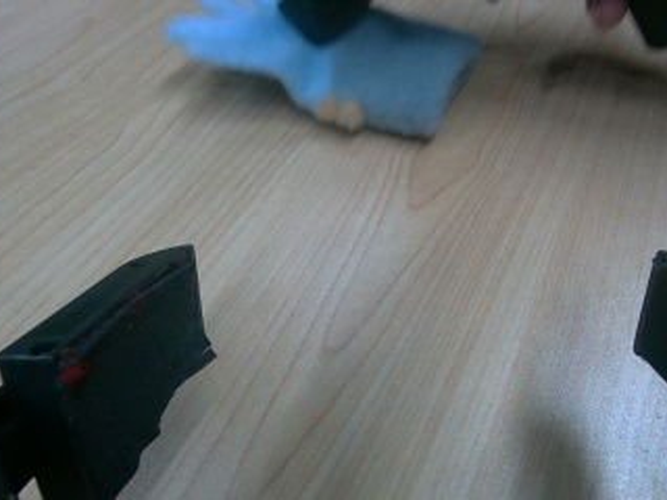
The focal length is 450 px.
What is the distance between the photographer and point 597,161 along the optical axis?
15.6 cm

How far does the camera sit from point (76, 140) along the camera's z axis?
0.200 meters

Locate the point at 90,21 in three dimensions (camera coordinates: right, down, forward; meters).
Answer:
(-0.135, -0.128, 0.266)

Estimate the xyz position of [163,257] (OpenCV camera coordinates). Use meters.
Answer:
(-0.030, 0.001, 0.084)

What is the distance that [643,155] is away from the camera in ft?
0.507

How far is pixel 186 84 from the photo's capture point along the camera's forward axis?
217 millimetres

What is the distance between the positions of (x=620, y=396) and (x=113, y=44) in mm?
274

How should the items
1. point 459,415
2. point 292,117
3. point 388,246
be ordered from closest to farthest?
1. point 459,415
2. point 388,246
3. point 292,117

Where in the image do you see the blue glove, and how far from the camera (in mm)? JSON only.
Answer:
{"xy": [374, 63], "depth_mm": 174}

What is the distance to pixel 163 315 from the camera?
0.256 ft

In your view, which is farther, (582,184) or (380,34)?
(380,34)

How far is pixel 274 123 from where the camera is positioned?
0.625 feet

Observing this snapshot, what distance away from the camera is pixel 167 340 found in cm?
8.0

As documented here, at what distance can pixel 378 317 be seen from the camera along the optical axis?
0.131m

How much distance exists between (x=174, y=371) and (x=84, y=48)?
232mm

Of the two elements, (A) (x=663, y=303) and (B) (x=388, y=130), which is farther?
(B) (x=388, y=130)

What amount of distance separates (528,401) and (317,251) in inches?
3.01

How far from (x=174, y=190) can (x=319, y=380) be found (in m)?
0.094
